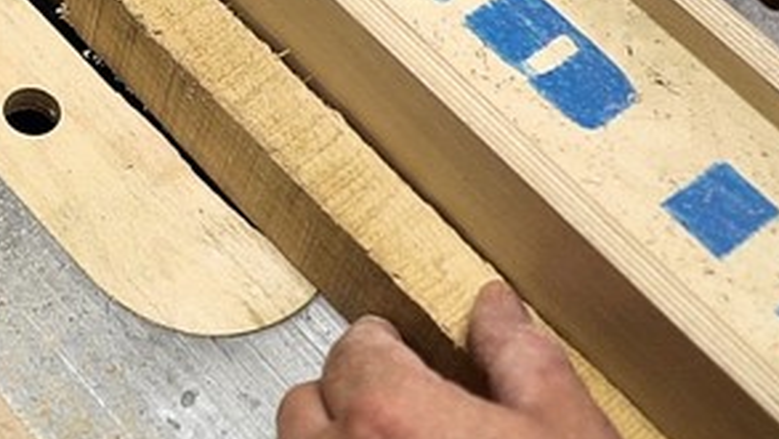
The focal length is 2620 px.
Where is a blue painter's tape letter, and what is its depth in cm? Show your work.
Location: (562, 78)
Edge pixels: (487, 1), (623, 110)
Apparent size = √((623 − 487)² + (110 − 1)²) = 174 px
Physical size ≈ 6.4 cm
Distance = focal length × physical size ÷ apparent size = 2620 × 6.4 ÷ 174 = 96.4 cm
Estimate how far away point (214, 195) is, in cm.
97.2
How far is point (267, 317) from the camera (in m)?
0.945
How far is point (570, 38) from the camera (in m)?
0.964
